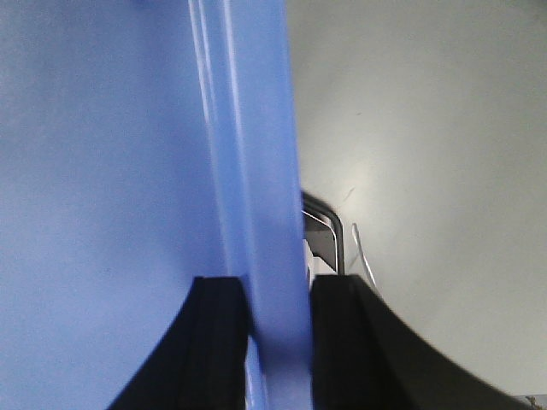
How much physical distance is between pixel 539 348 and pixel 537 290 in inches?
7.01

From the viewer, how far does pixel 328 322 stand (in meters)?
0.094

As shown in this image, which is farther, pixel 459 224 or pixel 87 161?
pixel 459 224

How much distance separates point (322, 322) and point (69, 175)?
9.9cm

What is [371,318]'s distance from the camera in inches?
3.61

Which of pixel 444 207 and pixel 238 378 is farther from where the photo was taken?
pixel 444 207

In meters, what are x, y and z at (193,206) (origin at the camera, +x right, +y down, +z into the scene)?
(-0.029, 0.006, 0.155)

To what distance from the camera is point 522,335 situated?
108.9 centimetres

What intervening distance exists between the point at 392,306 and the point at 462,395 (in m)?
1.582

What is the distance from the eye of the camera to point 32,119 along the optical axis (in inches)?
5.59

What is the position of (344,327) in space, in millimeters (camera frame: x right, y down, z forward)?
(15, 30, 92)

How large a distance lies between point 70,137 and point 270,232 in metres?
0.079

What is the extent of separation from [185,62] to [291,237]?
0.237ft

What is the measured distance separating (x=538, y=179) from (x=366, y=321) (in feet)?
3.541

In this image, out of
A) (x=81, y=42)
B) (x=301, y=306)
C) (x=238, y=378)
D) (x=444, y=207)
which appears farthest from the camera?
(x=444, y=207)

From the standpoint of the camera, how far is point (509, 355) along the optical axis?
1.085 m

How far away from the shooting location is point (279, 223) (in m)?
0.111

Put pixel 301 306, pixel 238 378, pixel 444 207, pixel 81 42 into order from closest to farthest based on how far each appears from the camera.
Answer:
1. pixel 238 378
2. pixel 301 306
3. pixel 81 42
4. pixel 444 207

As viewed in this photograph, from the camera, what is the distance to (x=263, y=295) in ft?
0.349

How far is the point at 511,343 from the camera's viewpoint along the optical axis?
3.520 ft

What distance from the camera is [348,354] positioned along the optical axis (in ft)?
0.274

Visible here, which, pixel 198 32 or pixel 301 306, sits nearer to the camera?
pixel 301 306

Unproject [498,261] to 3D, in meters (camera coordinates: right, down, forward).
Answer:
(0.514, 0.162, 0.972)
